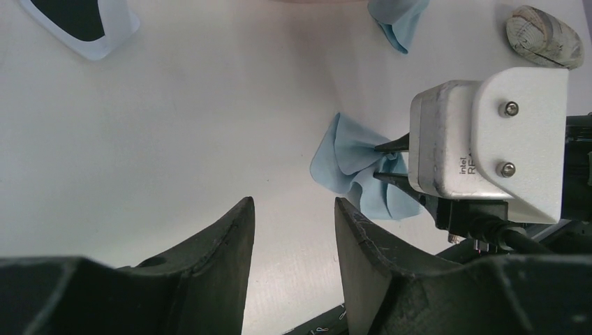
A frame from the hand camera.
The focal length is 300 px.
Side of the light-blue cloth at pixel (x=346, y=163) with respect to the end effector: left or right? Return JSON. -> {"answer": "right"}
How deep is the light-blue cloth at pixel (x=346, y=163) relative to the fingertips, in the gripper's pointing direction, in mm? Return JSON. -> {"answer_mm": 99}
